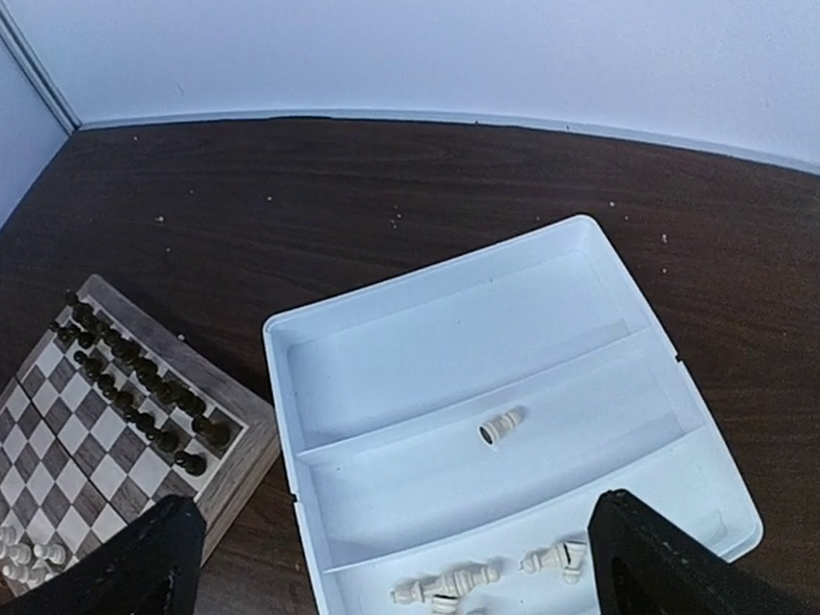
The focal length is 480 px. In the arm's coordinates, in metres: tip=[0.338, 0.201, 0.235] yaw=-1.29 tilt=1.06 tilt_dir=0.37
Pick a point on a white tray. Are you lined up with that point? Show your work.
White tray: at (390, 371)
Going straight down, the gripper lands at: (458, 560)
Error right in the picture ≈ -0.041 m
Error up in the picture ≈ 0.141 m
Picture right, in the arm's axes = (cos(yaw), sin(yaw)) = (cos(-1.29), sin(-1.29)) = (0.277, -0.961)
Picture up, in the arm's axes = (-sin(yaw), cos(yaw)) = (0.961, 0.277)
Move = error right × picture right + error up × picture up = -0.041 × (0.277, -0.961) + 0.141 × (0.961, 0.277) = (0.124, 0.078) m
Goal = tip + move = (0.338, 0.201) + (0.124, 0.078) = (0.462, 0.279) m
Distance to move = √(0.124² + 0.078²) = 0.146 m
Lined up (within 0.02 m)? 0.146 ≥ 0.02, so no
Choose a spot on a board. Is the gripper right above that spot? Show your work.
Board: at (69, 472)
Going straight down, the gripper lands at: (458, 560)
Error right in the picture ≈ -0.311 m
Error up in the picture ≈ 0.047 m
Picture right, in the arm's axes = (cos(yaw), sin(yaw)) = (cos(-1.29), sin(-1.29)) = (0.277, -0.961)
Picture up, in the arm's axes = (-sin(yaw), cos(yaw)) = (0.961, 0.277)
Move = error right × picture right + error up × picture up = -0.311 × (0.277, -0.961) + 0.047 × (0.961, 0.277) = (-0.041, 0.312) m
Goal = tip + move = (0.338, 0.201) + (-0.041, 0.312) = (0.297, 0.513) m
Distance to move = √((-0.041)² + 0.312²) = 0.315 m
Lined up (within 0.02 m)? 0.315 ≥ 0.02, so no
